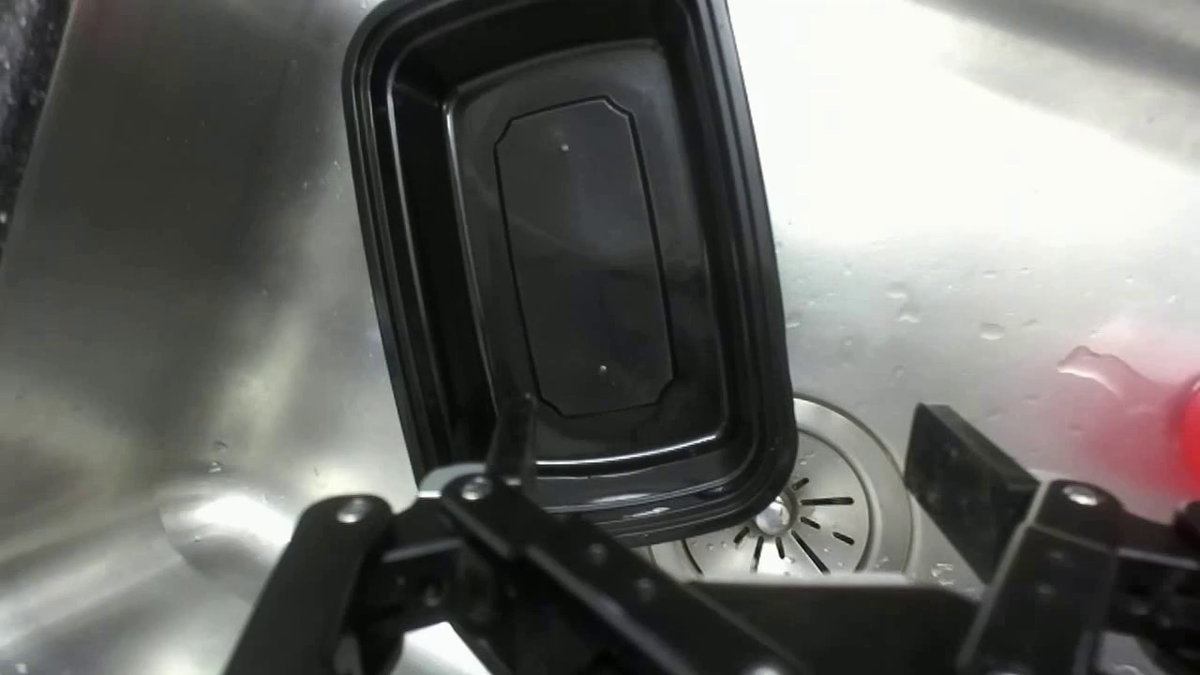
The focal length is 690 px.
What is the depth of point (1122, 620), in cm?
11.7
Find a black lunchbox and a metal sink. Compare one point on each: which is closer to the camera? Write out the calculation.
Black lunchbox: at (591, 262), depth ≈ 29.2 cm
Metal sink: at (956, 216), depth ≈ 26.3 cm
Comparison: 26.3 < 29.2
Closer: metal sink
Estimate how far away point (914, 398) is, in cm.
27.2
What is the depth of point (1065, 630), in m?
0.076
